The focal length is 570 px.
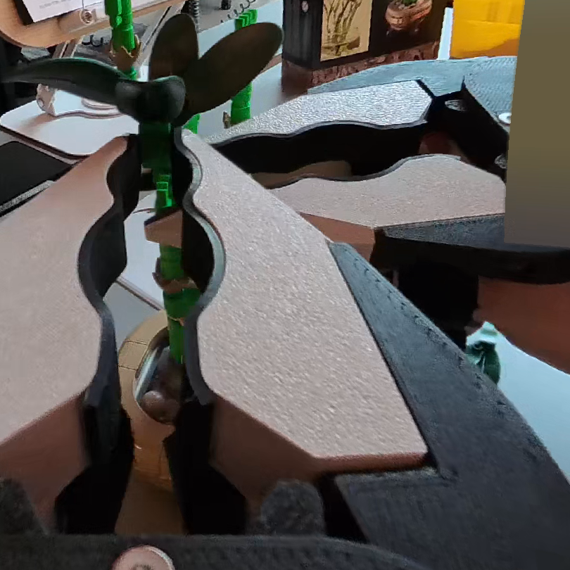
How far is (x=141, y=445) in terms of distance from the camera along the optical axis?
0.244 meters

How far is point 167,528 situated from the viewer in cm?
27.3

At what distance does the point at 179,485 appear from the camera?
0.820ft

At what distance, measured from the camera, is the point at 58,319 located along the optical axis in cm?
7.8

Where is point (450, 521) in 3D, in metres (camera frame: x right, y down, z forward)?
(0.015, 0.023, 0.068)

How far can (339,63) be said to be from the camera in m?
0.651

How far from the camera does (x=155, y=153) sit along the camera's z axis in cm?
13.3

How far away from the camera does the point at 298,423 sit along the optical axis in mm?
73

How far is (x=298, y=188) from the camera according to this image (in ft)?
0.548

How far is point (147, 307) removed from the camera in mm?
375
